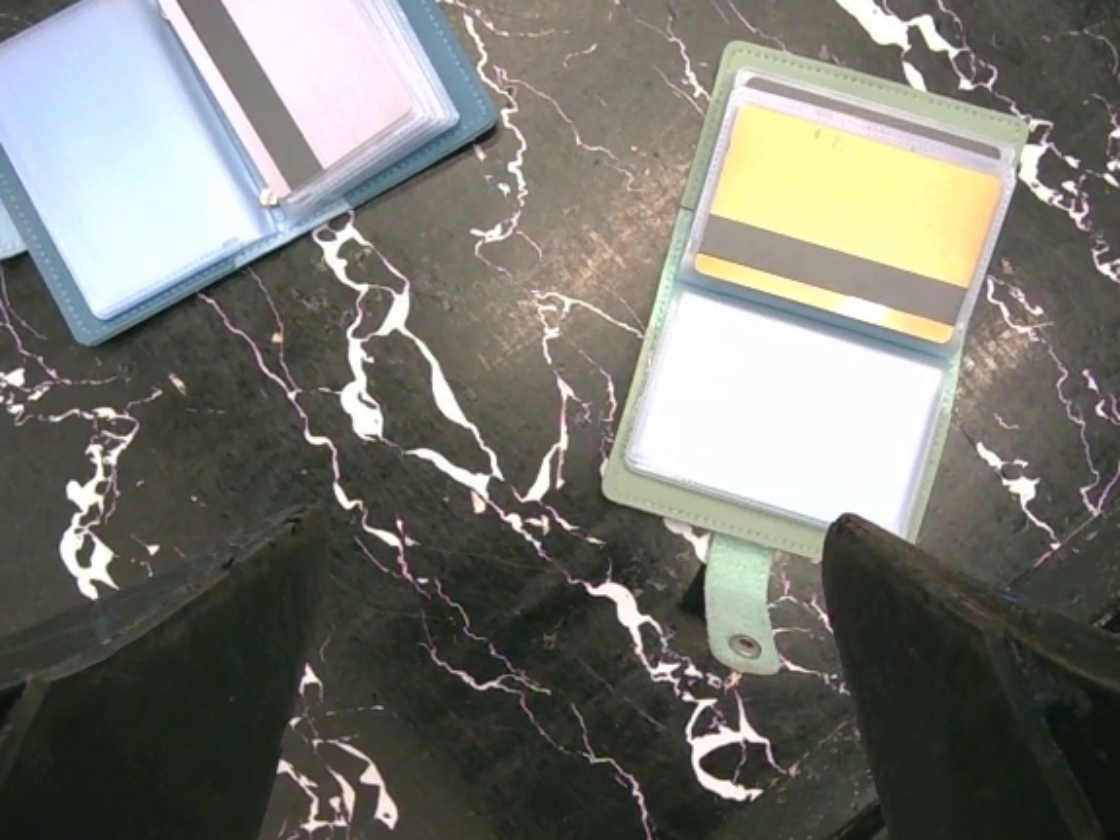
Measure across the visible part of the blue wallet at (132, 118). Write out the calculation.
Actual span ~ 10.3 cm
Edge pixels: (72, 6), (217, 277)
Span in the image = sqrt((217 - 72)**2 + (277 - 6)**2) = 307 px
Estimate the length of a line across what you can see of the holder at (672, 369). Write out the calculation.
Actual span ~ 10.2 cm
Edge pixels: (648, 328), (949, 414)
Span in the image = sqrt((949 - 648)**2 + (414 - 328)**2) = 313 px
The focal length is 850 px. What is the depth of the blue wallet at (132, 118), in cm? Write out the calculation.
Depth = focal length * actual span / span in the image = 850 * 10.3 / 307 = 28.5 cm
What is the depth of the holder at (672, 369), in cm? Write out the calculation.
Depth = focal length * actual span / span in the image = 850 * 10.2 / 313 = 27.7 cm
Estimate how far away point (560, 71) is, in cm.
28.4
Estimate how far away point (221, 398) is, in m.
0.283
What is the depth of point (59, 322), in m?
0.283
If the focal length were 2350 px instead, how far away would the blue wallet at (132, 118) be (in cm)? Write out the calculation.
Depth = focal length * actual span / span in the image = 2350 * 10.3 / 307 = 78.8 cm
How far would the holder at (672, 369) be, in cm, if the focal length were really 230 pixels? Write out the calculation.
Depth = focal length * actual span / span in the image = 230 * 10.2 / 313 = 7.5 cm
